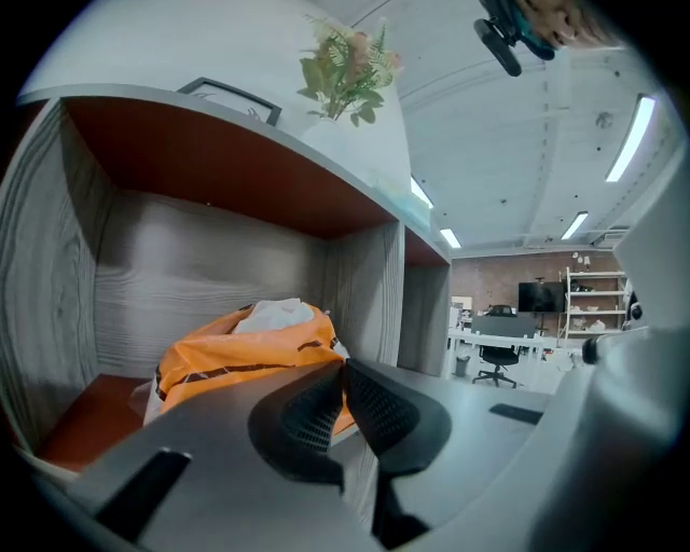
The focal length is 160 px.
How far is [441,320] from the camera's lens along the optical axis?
35.0cm

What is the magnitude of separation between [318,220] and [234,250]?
10.8 centimetres

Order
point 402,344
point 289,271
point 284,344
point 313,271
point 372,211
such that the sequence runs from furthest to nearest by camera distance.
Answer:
point 402,344 → point 313,271 → point 289,271 → point 372,211 → point 284,344

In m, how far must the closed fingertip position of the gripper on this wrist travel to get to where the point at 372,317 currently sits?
0.08

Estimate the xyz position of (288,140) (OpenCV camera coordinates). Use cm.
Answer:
(-3.7, -8.6, 8.2)

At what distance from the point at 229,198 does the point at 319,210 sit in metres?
0.10

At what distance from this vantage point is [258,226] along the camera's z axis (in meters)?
0.19

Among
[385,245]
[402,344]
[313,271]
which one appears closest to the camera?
[385,245]

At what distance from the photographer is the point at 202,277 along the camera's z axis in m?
0.15

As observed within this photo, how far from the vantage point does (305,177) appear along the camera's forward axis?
0.11 m

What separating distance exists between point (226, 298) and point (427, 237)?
0.935ft

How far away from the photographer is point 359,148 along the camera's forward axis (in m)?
0.34

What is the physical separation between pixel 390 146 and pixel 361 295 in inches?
22.29

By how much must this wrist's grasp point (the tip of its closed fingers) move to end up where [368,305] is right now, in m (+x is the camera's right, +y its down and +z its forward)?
(0.018, -0.019, 0.081)

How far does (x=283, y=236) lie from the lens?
0.21m

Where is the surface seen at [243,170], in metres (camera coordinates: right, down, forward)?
(-0.079, -0.081, 0.100)

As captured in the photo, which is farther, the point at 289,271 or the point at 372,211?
the point at 289,271

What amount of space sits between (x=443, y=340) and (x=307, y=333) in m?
0.37

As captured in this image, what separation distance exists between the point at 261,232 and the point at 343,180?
133 mm

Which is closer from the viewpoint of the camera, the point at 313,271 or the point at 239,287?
the point at 239,287

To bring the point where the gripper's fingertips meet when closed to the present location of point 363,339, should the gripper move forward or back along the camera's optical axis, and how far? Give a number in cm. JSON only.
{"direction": "forward", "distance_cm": 8.0}

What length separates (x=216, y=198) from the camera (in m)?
0.14

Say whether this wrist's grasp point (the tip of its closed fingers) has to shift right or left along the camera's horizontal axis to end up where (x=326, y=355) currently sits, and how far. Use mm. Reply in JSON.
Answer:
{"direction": "left", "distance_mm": 22}

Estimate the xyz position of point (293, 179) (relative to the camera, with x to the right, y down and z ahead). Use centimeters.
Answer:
(-4.1, -7.7, 11.4)

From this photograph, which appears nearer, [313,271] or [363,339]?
[363,339]

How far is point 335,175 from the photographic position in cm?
11.0

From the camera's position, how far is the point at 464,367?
2107 mm
